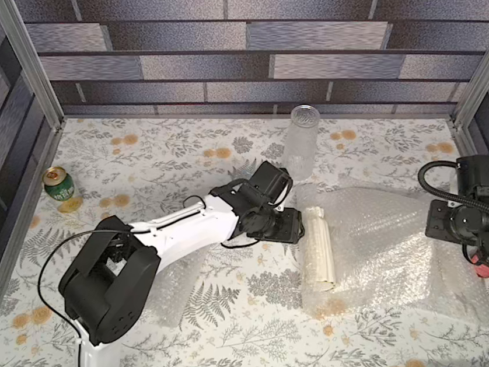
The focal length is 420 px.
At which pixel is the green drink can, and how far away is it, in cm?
(59, 184), 95.4 cm
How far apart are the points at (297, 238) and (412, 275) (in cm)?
24.6
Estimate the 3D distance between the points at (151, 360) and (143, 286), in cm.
41.0
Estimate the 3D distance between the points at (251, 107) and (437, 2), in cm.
55.1
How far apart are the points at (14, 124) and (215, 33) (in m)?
0.551
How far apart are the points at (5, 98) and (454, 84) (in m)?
1.189
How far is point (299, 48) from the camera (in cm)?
110.9
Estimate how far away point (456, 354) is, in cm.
83.0
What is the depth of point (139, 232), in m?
0.531
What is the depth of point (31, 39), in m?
1.069
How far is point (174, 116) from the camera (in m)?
1.255
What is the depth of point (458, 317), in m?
0.866
